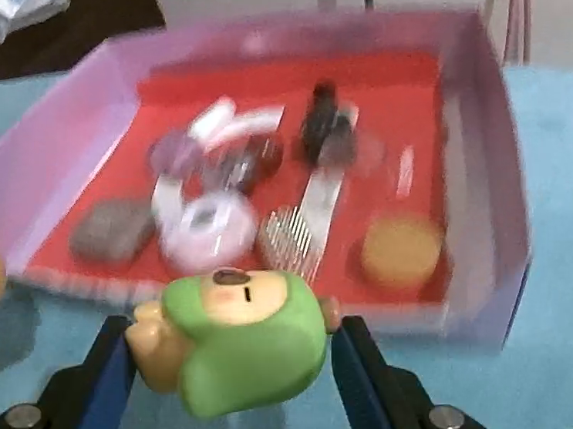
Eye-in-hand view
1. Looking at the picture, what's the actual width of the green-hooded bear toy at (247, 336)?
I'd estimate 33 mm.
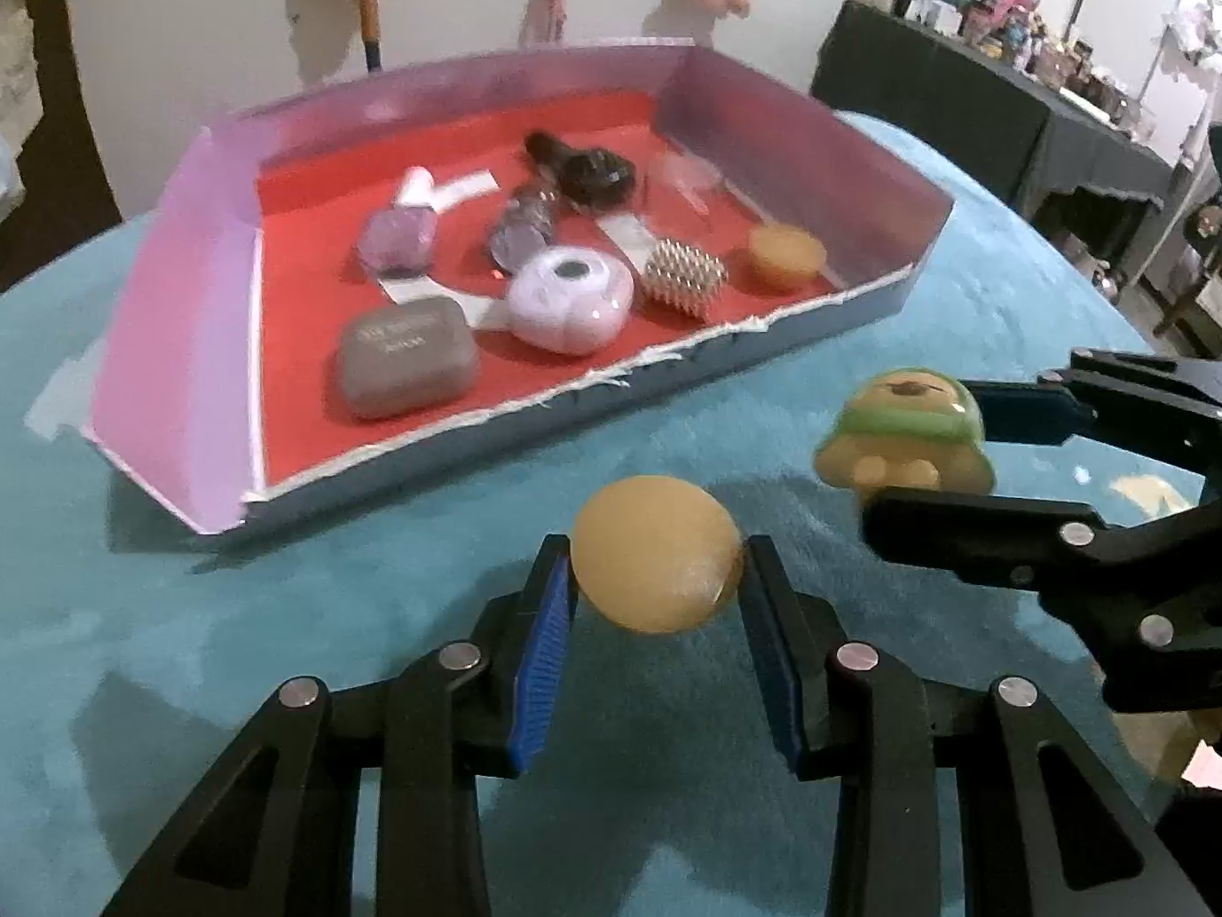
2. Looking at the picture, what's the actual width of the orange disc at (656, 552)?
I'd estimate 37 mm.
